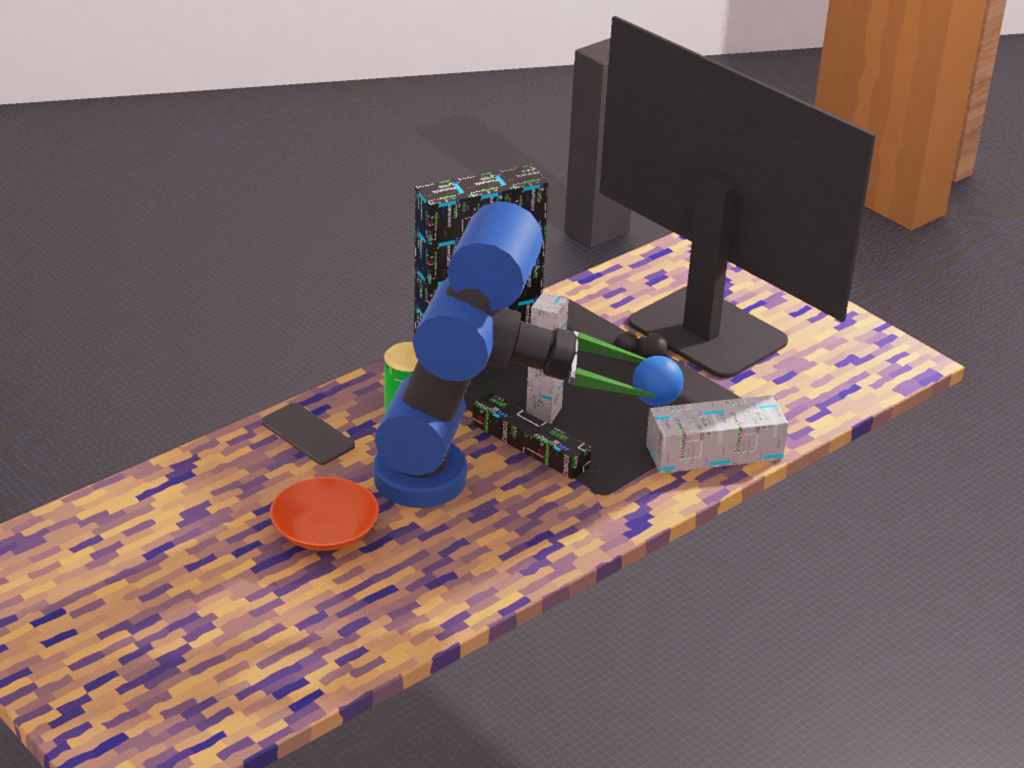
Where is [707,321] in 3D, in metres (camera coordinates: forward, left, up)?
(3.006, -0.308, 0.098)

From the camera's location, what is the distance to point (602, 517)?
2.67 meters

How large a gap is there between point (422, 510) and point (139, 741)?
0.56 m

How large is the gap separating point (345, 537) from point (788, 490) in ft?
5.58

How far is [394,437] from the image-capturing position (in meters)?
2.62

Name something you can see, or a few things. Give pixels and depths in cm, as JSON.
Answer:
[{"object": "ball", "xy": [658, 380], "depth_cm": 249.7}, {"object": "box", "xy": [716, 433], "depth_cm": 273.5}]

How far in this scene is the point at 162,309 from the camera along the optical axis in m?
4.59

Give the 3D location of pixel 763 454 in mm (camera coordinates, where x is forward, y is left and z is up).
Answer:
(2778, -366, -103)

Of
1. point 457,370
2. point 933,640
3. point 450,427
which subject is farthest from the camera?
point 933,640

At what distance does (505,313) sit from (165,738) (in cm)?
68.5

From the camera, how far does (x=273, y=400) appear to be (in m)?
4.30

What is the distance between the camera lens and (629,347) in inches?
116.99

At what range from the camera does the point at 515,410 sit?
280.3 centimetres

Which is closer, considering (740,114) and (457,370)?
(457,370)

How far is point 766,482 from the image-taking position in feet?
9.10

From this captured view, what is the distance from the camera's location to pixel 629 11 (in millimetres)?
5695

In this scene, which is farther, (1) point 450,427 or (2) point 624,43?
(2) point 624,43

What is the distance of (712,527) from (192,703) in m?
1.83
